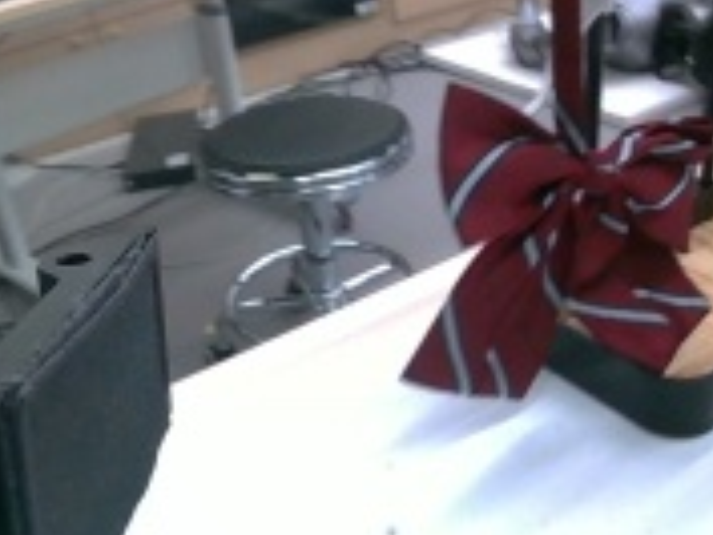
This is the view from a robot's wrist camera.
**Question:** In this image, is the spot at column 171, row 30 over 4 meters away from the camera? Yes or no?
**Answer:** no

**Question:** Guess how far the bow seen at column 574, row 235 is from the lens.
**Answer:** 0.33 meters

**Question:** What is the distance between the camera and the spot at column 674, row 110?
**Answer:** 2.23 meters

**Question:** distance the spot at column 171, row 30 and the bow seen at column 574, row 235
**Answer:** 1.75 meters

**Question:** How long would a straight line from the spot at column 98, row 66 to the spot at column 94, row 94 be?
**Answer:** 0.06 meters

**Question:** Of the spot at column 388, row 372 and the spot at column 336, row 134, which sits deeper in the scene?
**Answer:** the spot at column 336, row 134

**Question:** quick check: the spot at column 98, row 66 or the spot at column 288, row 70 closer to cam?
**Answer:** the spot at column 98, row 66

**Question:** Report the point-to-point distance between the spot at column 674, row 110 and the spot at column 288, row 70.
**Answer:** 1.22 meters

